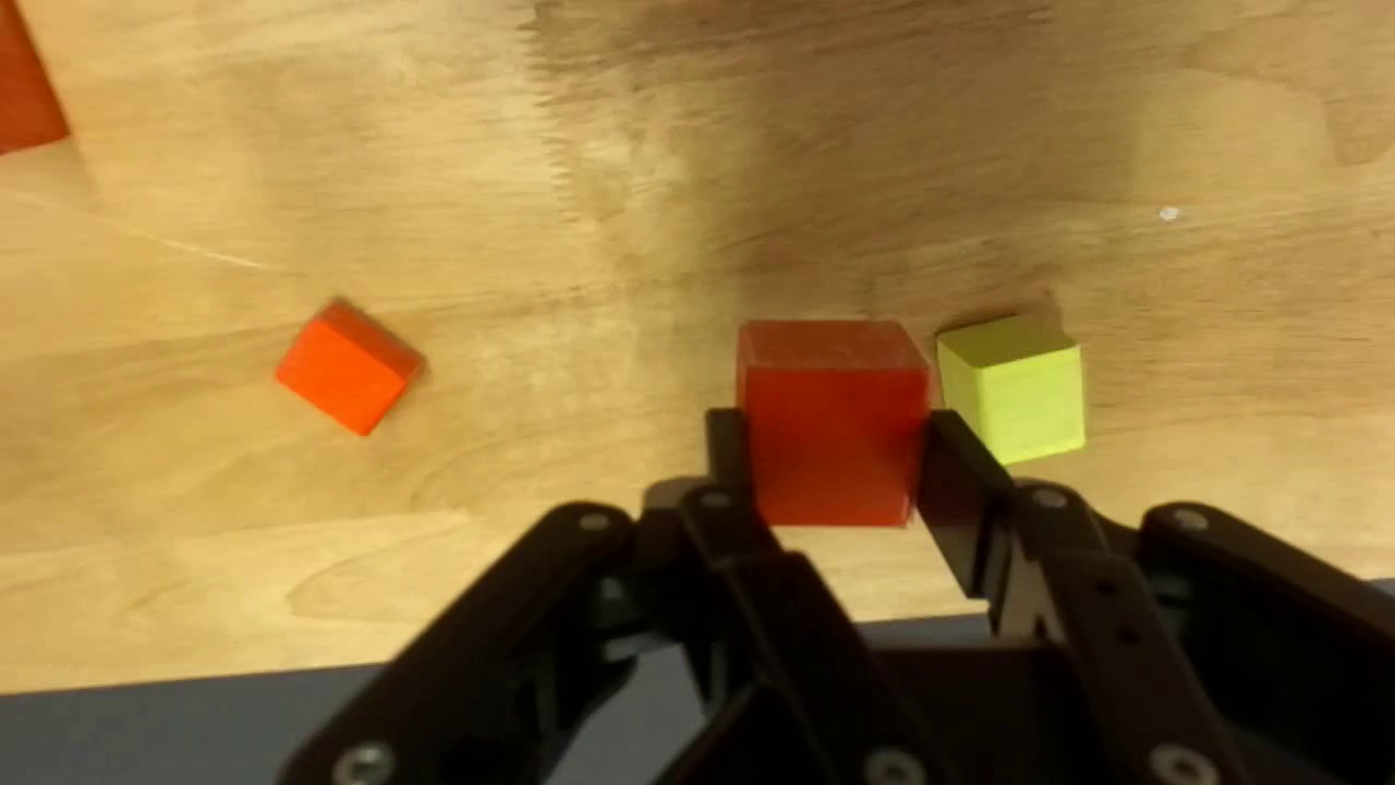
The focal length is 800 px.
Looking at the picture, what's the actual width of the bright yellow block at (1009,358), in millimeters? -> Maybe 40 mm.
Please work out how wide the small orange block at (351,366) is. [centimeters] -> Best guess: 3.3 cm.
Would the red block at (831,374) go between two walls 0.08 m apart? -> yes
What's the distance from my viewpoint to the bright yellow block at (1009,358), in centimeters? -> Its depth is about 22.0 cm.
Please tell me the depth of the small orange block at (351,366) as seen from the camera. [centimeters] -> Close to 24.0 cm.
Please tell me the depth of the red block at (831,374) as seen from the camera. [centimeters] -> Somewhere near 15.5 cm.
